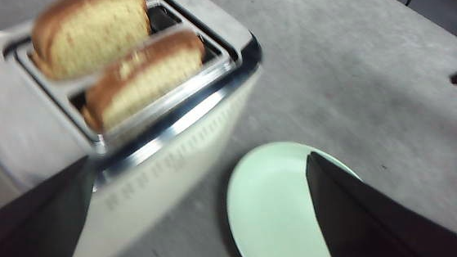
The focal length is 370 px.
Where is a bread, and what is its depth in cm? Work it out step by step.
Location: (92, 27)
Endpoints: (32, 57), (145, 1)
Span in the image = √((145 - 32)² + (57 - 1)²) = 126 px
Actual span ≈ 10.2 cm
Depth = focal length × actual span / span in the image = 370 × 10.2 / 126 = 30.0 cm
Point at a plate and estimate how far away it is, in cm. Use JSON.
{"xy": [275, 230], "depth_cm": 42.7}
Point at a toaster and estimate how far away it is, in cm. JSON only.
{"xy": [25, 129], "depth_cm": 24.3}
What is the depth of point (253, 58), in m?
0.349
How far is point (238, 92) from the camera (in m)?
0.332
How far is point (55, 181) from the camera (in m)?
0.102
